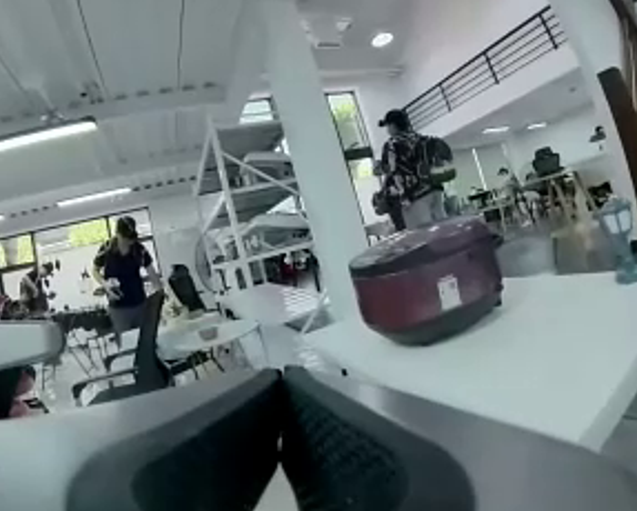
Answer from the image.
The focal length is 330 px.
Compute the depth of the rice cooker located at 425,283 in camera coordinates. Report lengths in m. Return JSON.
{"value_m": 0.66}

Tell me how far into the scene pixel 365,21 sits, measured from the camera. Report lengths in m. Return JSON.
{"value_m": 6.91}

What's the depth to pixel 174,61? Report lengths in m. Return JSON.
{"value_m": 2.58}

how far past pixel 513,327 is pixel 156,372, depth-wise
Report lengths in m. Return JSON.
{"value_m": 1.01}

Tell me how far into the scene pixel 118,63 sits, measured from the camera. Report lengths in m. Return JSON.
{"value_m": 2.31}

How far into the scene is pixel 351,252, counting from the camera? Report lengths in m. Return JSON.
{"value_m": 2.00}

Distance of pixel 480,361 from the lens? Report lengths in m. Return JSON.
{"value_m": 0.59}

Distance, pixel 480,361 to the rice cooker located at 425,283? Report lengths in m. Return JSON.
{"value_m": 0.18}

